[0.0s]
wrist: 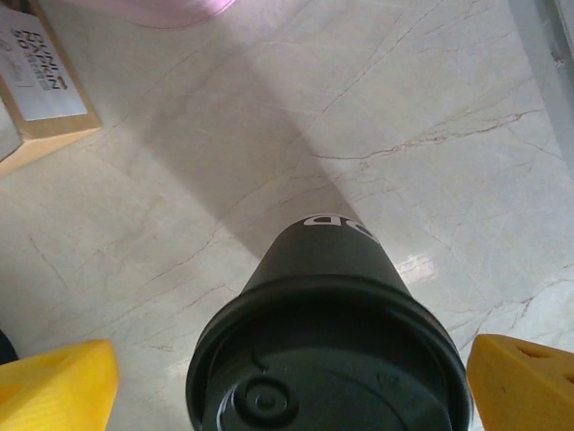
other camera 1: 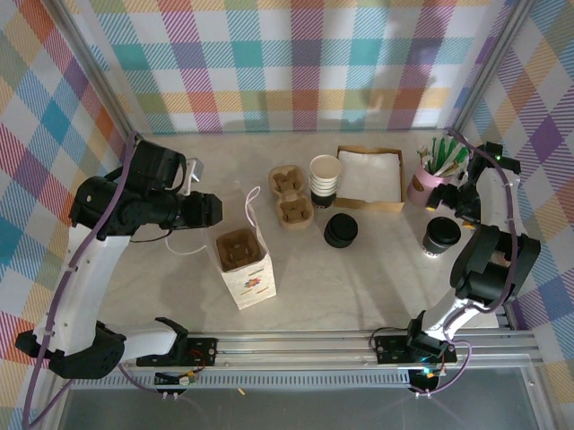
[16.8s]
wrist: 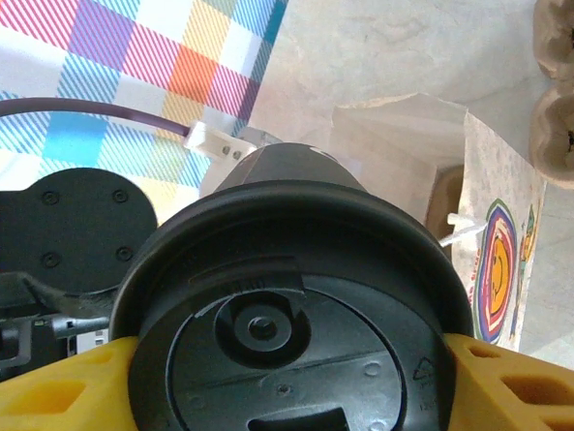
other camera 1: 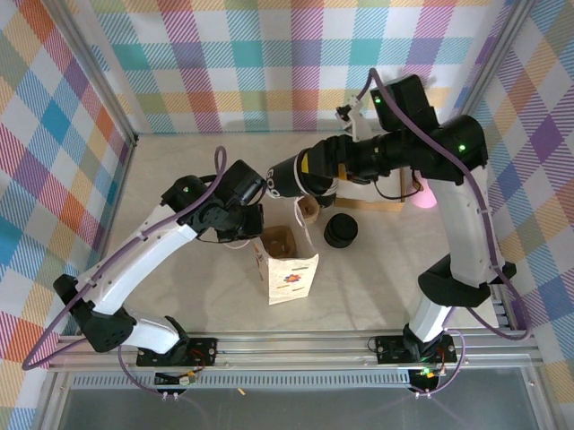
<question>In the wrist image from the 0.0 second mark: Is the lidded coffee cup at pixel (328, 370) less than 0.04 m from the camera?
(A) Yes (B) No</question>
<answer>(B)</answer>
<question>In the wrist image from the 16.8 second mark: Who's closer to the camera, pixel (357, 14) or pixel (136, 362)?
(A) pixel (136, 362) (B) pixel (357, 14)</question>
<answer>(A)</answer>
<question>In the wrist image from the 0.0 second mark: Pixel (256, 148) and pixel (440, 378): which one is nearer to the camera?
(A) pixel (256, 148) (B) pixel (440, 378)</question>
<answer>(B)</answer>
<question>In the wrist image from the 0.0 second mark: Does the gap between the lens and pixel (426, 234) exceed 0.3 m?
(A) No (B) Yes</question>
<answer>(A)</answer>
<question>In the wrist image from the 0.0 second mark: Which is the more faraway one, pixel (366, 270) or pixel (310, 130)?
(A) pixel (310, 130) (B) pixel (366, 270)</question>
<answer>(A)</answer>
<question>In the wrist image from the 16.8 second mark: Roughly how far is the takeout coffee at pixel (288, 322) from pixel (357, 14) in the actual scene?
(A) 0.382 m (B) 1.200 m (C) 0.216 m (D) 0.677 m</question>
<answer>(D)</answer>
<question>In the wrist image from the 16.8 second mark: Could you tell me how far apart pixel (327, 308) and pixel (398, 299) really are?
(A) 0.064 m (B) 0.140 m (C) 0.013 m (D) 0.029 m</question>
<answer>(C)</answer>
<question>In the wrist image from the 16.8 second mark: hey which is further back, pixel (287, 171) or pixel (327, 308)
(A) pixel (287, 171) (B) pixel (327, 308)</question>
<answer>(A)</answer>
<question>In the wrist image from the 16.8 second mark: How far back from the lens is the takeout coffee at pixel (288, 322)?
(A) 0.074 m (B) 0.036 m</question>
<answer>(A)</answer>
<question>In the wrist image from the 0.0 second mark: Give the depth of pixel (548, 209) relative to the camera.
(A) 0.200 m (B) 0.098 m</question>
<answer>(A)</answer>
